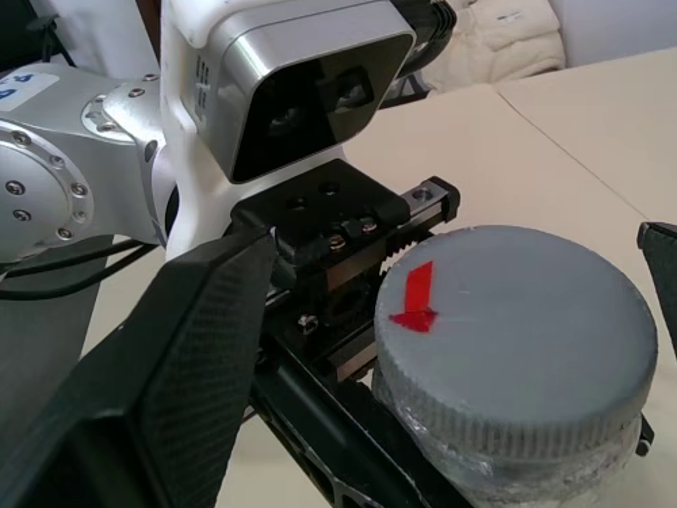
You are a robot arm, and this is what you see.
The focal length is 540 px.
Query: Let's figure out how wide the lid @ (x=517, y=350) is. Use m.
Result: Approximately 0.046 meters.
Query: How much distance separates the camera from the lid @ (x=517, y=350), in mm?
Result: Approximately 81 millimeters.
